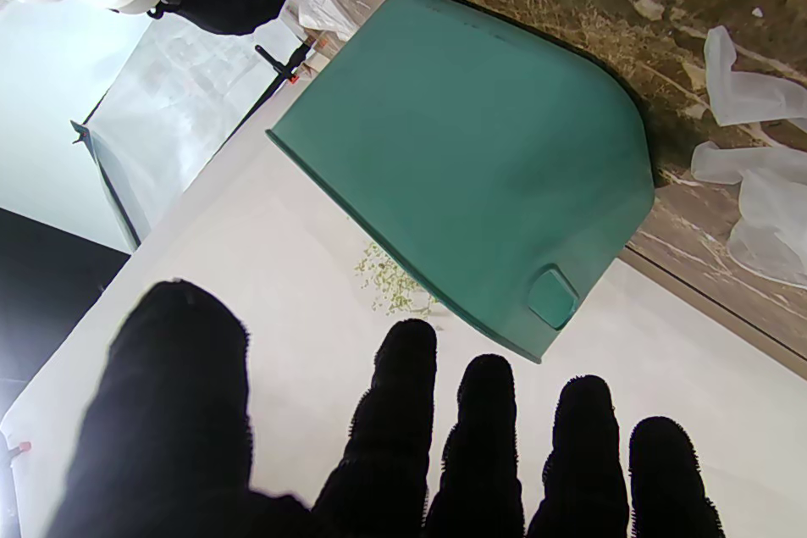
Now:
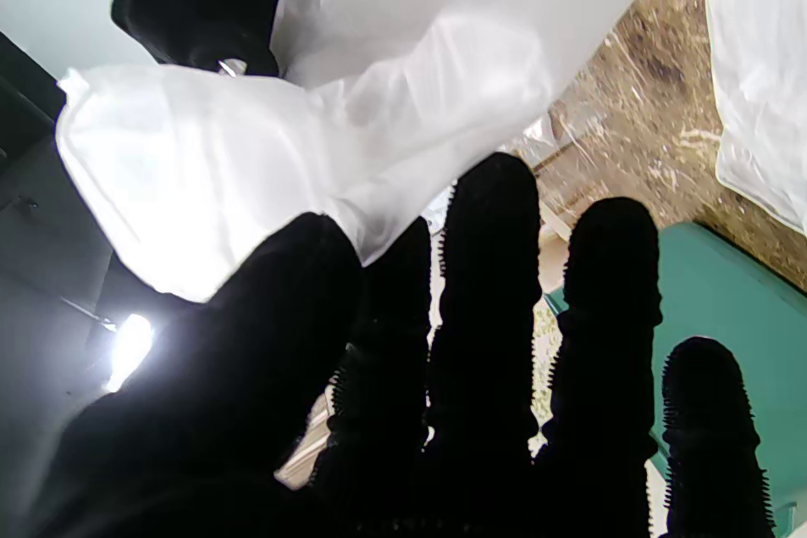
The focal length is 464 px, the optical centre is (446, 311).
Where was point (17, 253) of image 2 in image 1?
out of view
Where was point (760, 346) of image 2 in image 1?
[482, 99]
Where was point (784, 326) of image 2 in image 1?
[502, 68]
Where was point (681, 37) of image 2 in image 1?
out of view
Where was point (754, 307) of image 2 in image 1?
[472, 57]
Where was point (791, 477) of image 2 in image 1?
[538, 236]
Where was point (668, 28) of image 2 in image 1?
out of view
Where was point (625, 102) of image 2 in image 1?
out of view
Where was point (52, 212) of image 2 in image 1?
out of view
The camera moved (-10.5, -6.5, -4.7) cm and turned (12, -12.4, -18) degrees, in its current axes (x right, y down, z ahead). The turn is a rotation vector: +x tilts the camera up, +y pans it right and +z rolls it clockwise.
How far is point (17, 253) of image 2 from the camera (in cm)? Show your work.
Match in image 1: out of view, so can't triangulate
Depth ~ 241.7 cm
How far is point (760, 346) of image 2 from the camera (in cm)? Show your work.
Match in image 1: (482, 99)
Lens distortion: small
Without the rotation = (482, 99) rotated by (-12, 12.4, 18) degrees = (628, 235)
Parallax in x = 628 - 760 = -132 px
Pixels from centre = 628 - 446 = 182 px
Depth = (focal length * move right - pixels from centre * move ahead) / parallax = (464 * (-10.5) - 182 * (-4.7)) / (-132) = (-4872 - (-855.4)) / (-132) = -4016.6 / (-132) = 30.4 cm
